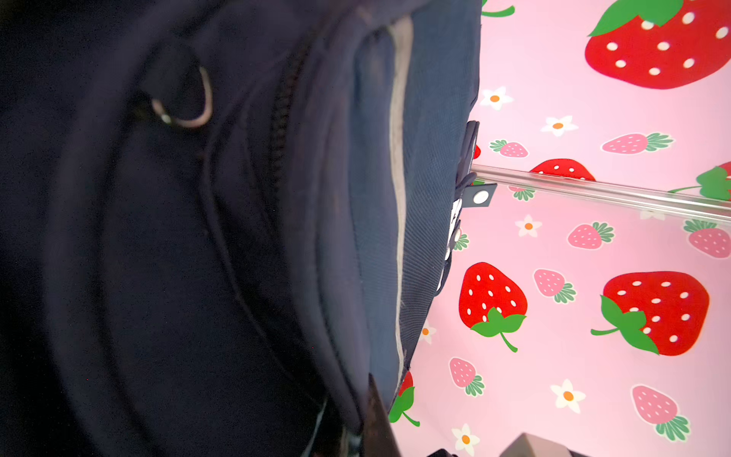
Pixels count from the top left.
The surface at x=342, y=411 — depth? Roughly 7.2cm
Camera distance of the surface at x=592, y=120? Roughly 51.1cm
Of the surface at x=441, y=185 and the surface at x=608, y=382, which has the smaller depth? The surface at x=441, y=185
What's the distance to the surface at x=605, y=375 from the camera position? Roughly 57.5cm
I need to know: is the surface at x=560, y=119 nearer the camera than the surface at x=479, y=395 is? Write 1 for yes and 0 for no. 1
